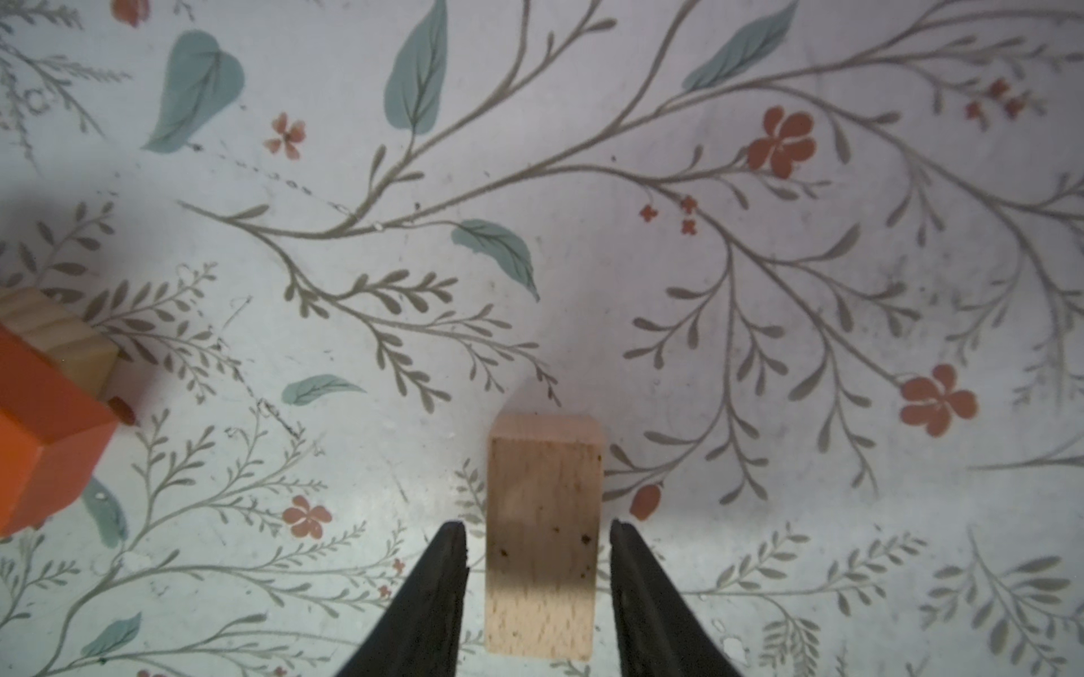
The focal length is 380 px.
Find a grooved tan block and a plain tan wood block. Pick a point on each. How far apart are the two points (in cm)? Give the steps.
Grooved tan block: pixel (92, 351), depth ≈ 10.8 cm
Plain tan wood block: pixel (543, 497), depth ≈ 9.5 cm
Offset in the image plane ≈ 13.3 cm
Depth offset = 10.8 − 9.5 = 1.3 cm
Total distance = √(offset in the image plane² + depth offset²) = √(13.3² + 1.3²) = 13.4 cm
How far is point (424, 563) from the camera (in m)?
0.077
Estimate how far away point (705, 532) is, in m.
0.109
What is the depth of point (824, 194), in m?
0.094
